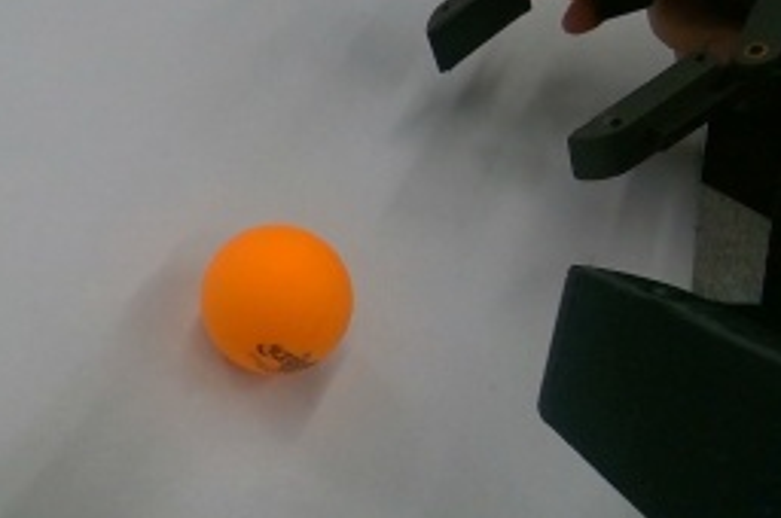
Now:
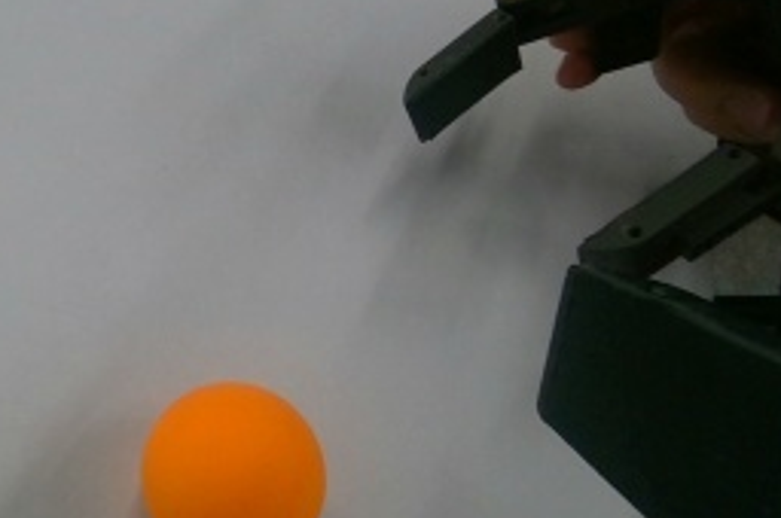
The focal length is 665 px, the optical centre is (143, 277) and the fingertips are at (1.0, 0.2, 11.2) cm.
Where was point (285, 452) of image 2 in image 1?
[322, 269]
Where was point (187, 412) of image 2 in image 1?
[241, 243]
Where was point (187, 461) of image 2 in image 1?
[242, 274]
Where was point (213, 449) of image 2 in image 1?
[264, 264]
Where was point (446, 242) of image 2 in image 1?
[462, 160]
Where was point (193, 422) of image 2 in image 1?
[247, 247]
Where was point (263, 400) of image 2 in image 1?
[302, 236]
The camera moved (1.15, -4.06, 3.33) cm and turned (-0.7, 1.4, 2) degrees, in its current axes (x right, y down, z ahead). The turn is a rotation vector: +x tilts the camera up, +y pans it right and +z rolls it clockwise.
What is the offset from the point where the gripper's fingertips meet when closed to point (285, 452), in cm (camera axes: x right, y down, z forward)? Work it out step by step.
Match in image 1: (322, 269)
Lens distortion: small
Without the rotation = (322, 269) rotated by (0.7, -1.4, -2) degrees = (304, 255)
Parallax in y = 255 - 452 = -197 px
Pixels from centre = 255 - 277 = -22 px
Depth = (focal length * move down - pixels from centre * move ahead) / parallax = (665 * (-4.06) - (-22) * 3.33) / (-197) = (-2699.9 - (-73.26)) / (-197) = -2626.64 / (-197) = 13.3 cm
Right of the camera = (x - centre x) * depth / focal length = (285 - 143) * 13.3 / 665 = 2.8 cm
Down from the camera = (y - centre y) * depth / focal length = (452 - 277) * 13.3 / 665 = 3.5 cm
Offset = (right, down, depth) - fingertips = (2.8, 3.5, 13.3) - (1.0, 0.2, 11.2) = (1.8, 3.3, 2.1) cm
Between the fingers? no
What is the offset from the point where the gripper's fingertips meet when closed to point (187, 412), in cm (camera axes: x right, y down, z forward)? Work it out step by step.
Match in image 1: (241, 243)
Lens distortion: small
Without the rotation = (241, 243) rotated by (0.7, -1.4, -2) degrees = (223, 232)
Parallax in y = 232 - 412 = -180 px
Pixels from centre = 232 - 277 = -45 px
Depth = (focal length * move down - pixels from centre * move ahead) / parallax = (665 * (-4.06) - (-45) * 3.33) / (-180) = (-2699.9 - (-149.85)) / (-180) = -2550.05 / (-180) = 14.2 cm
Right of the camera = (x - centre x) * depth / focal length = (187 - 143) * 14.2 / 665 = 0.9 cm
Down from the camera = (y - centre y) * depth / focal length = (412 - 277) * 14.2 / 665 = 2.9 cm
Offset = (right, down, depth) - fingertips = (0.9, 2.9, 14.2) - (1.0, 0.2, 11.2) = (-0.1, 2.7, 3.0) cm
Between the fingers? no
